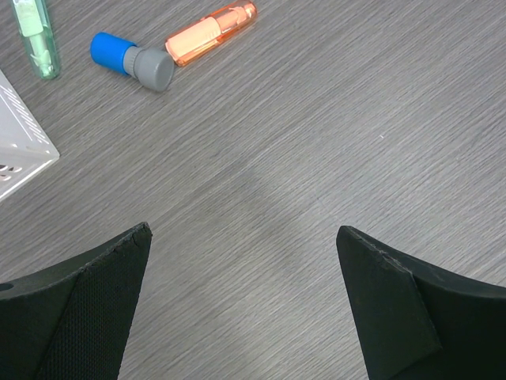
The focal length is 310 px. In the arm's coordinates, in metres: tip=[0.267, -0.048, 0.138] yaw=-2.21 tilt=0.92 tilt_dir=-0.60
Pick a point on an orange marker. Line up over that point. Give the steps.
Orange marker: at (188, 43)
Going straight down, the gripper lands at: (255, 218)
Error right in the picture ≈ -0.056 m
Error up in the picture ≈ 0.149 m
Picture right, in the arm's axes = (cos(yaw), sin(yaw)) = (cos(-2.21), sin(-2.21)) = (-0.597, -0.803)
Picture up, in the arm's axes = (-sin(yaw), cos(yaw)) = (0.803, -0.597)
Move = error right × picture right + error up × picture up = -0.056 × (-0.597, -0.803) + 0.149 × (0.803, -0.597) = (0.153, -0.044) m
Target = tip + move = (0.267, -0.048) + (0.153, -0.044) = (0.420, -0.092) m
Length of the move = √(0.153² + (-0.044)²) = 0.159 m
Lined up already (within 0.02 m)? 0.159 ≥ 0.02, so no
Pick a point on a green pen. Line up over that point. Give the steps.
Green pen: at (41, 55)
Going straight down, the gripper lands at: (255, 218)
Error right in the picture ≈ -0.187 m
Error up in the picture ≈ 0.144 m
Picture right, in the arm's axes = (cos(yaw), sin(yaw)) = (cos(-2.21), sin(-2.21)) = (-0.597, -0.803)
Picture up, in the arm's axes = (-sin(yaw), cos(yaw)) = (0.803, -0.597)
Move = error right × picture right + error up × picture up = -0.187 × (-0.597, -0.803) + 0.144 × (0.803, -0.597) = (0.227, 0.064) m
Target = tip + move = (0.267, -0.048) + (0.227, 0.064) = (0.494, 0.016) m
Length of the move = √(0.227² + 0.064²) = 0.236 m
Lined up already (within 0.02 m)? 0.236 ≥ 0.02, so no
